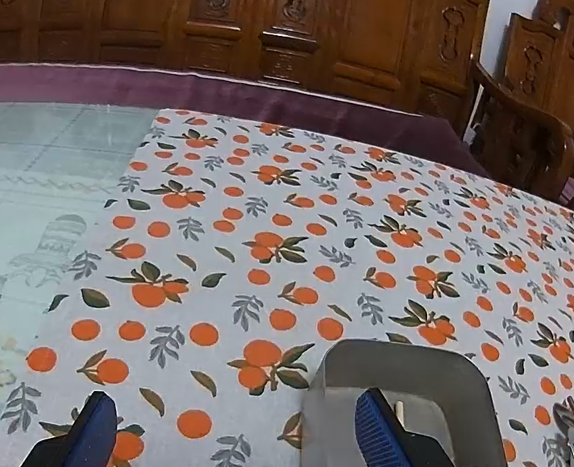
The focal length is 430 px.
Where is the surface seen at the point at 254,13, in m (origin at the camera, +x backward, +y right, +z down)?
(-1.132, -0.076, -0.652)

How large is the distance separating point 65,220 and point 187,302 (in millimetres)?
164

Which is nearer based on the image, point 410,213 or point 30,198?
point 30,198

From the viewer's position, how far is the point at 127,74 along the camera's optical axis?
1059 millimetres

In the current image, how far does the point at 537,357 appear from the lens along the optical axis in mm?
365

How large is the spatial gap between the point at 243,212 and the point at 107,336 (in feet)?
0.669

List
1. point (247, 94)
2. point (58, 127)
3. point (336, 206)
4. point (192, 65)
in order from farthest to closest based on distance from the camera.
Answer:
point (192, 65) > point (247, 94) > point (58, 127) > point (336, 206)

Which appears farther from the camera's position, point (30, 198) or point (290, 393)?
point (30, 198)

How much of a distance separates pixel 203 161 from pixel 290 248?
0.583 feet

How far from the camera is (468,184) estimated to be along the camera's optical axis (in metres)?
0.657

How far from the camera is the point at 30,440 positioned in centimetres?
20.2

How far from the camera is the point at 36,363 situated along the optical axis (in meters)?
0.246

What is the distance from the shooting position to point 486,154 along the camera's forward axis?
106.3 centimetres

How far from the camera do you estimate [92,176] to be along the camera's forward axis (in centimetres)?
44.3

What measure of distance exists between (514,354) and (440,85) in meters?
1.074

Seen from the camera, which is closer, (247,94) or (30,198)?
(30,198)

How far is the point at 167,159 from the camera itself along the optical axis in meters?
0.498

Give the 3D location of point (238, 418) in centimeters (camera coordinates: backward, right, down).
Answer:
(-25.5, -3.0, 12.0)

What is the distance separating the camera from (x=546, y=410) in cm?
31.6

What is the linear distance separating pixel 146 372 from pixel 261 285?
0.420ft

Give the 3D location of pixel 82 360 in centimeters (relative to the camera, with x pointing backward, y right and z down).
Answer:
(-25.9, -14.1, 8.6)

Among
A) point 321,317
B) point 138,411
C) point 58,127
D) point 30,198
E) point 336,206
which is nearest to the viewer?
point 138,411

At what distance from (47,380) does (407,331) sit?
29.0 cm
